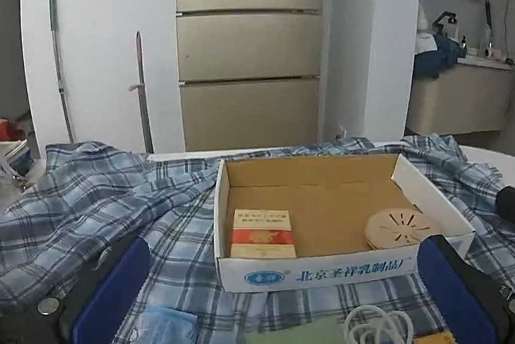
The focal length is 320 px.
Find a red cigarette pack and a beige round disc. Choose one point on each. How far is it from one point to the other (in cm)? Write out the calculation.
Red cigarette pack: pixel (262, 233), depth: about 29.0 cm
Beige round disc: pixel (398, 229), depth: about 31.4 cm
Difference in the image plane: about 13.9 cm
Depth difference = 31.4 - 29.0 = 2.4 cm
Straight-line distance = sqrt(difference in the image plane^2 + depth difference^2) = sqrt(13.9^2 + 2.4^2) = 14.1 cm
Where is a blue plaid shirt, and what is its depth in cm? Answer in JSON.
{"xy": [85, 204], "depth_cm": 31.7}
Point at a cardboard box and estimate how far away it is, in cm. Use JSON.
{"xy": [432, 199], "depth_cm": 34.3}
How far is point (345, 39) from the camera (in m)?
1.530
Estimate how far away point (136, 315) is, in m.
0.215
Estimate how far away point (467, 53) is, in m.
1.853
